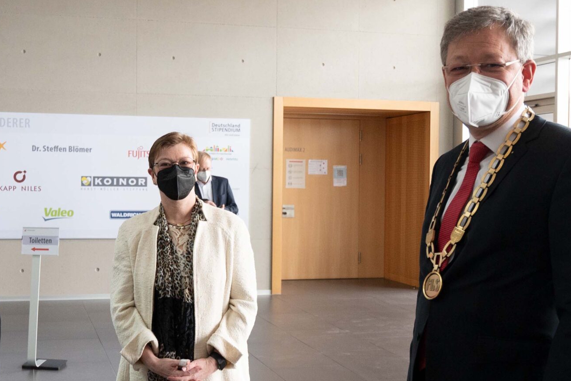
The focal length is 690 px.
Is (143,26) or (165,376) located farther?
(143,26)

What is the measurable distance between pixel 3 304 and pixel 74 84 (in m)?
2.77

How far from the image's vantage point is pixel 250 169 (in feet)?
29.1

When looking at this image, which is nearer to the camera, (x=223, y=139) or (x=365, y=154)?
(x=223, y=139)

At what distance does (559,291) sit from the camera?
147 centimetres

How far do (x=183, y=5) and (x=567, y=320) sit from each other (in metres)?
7.79

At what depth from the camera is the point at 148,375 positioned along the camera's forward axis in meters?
2.22

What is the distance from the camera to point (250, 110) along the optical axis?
8862mm

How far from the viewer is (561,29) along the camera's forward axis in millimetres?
8186

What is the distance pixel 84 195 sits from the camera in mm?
8101

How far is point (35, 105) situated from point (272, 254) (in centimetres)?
352

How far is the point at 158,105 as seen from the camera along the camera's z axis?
844 cm

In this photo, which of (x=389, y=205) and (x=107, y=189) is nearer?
(x=107, y=189)

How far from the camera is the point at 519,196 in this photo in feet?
5.11

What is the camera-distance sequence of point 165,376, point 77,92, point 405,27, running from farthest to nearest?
point 405,27
point 77,92
point 165,376

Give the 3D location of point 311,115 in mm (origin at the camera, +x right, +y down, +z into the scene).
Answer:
(356, -1083, 9991)

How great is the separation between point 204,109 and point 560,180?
24.3 feet

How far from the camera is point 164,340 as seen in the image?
7.26 feet

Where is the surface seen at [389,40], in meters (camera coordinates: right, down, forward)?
(1.38, -2.04, 9.56)

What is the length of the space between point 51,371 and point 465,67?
4.44 m

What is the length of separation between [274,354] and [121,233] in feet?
12.8

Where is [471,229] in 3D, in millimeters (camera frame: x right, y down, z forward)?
(418, 88, 1638)

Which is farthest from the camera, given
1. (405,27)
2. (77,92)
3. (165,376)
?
(405,27)
